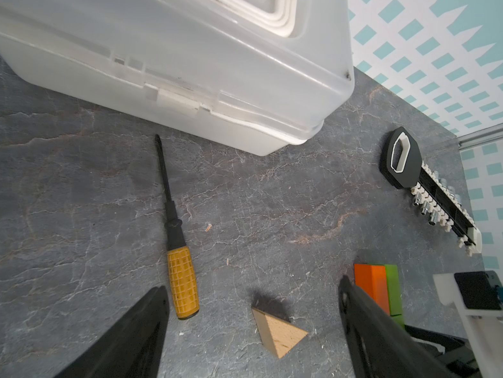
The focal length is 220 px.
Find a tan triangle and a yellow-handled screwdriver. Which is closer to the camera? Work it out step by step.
Tan triangle: pixel (277, 333), depth ≈ 20.7 cm
Yellow-handled screwdriver: pixel (182, 282), depth ≈ 18.4 cm
Compare the depths: 18.4 < 20.7
Answer: yellow-handled screwdriver
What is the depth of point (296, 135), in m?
0.205
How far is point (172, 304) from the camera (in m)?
0.195
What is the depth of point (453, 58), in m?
0.444
